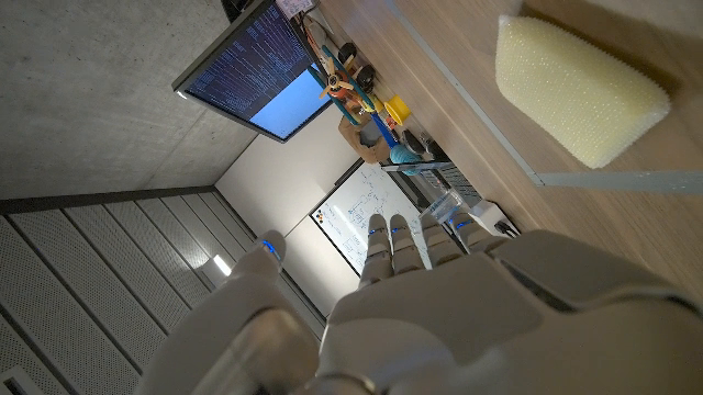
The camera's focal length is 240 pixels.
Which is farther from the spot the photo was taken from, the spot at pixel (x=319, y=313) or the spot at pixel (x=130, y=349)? the spot at pixel (x=319, y=313)
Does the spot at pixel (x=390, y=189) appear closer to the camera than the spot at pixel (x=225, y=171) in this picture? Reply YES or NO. YES
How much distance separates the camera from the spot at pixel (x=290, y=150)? 2.41 m
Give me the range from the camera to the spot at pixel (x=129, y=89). 1.19 m
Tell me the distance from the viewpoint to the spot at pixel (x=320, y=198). 2.41 m
